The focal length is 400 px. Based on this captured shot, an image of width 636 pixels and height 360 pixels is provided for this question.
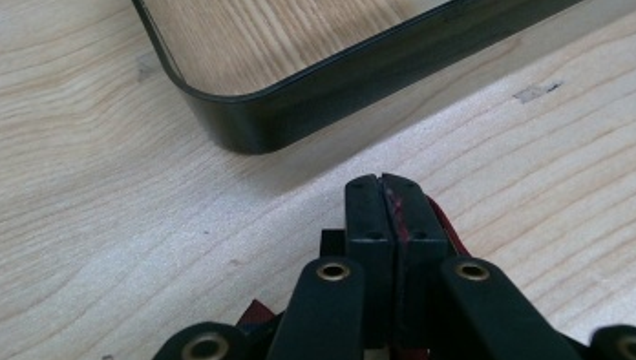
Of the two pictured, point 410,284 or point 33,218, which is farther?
point 33,218

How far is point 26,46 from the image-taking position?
5.52 inches

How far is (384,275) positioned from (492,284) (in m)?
0.021

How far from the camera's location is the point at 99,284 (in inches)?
4.31

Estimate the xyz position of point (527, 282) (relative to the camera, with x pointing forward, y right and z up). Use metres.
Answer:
(0.105, 0.058, -0.028)

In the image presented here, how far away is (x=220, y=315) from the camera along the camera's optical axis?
0.105 metres

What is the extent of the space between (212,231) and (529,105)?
0.352 feet

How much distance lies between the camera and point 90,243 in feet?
0.373

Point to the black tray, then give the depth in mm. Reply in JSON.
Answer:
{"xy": [254, 119], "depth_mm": 102}

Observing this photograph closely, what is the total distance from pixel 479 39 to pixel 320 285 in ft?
0.334

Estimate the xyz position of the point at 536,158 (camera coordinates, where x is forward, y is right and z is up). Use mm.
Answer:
(119, 68, 7)

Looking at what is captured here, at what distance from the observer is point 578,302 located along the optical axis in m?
0.103

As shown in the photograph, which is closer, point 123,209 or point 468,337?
point 468,337

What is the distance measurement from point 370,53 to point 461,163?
0.145 ft

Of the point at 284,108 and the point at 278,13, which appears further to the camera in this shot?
the point at 278,13

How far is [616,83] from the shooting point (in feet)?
0.423

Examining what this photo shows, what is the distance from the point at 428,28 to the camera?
4.19 inches

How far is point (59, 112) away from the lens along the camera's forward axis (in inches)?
5.12
